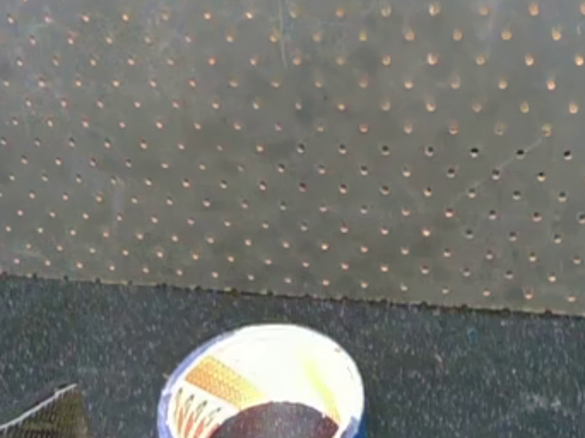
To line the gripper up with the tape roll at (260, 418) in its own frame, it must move fifteen centimetres down.
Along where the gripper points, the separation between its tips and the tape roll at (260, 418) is thirteen centimetres.
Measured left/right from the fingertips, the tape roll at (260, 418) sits five centimetres to the left.
